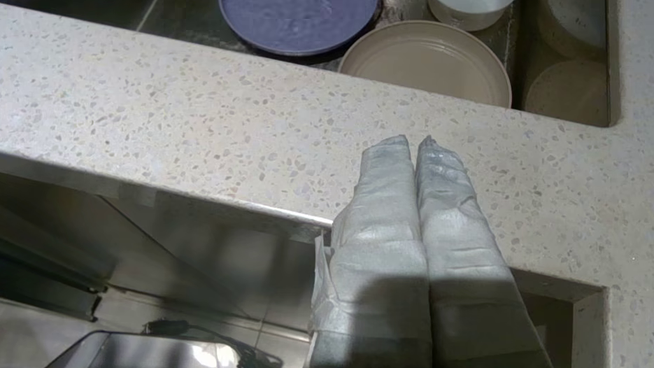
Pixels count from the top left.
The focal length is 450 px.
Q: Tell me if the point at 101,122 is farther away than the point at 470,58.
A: no
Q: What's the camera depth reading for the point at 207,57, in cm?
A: 28.5 cm
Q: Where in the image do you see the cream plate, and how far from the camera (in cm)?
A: 425,62, 53.4 cm
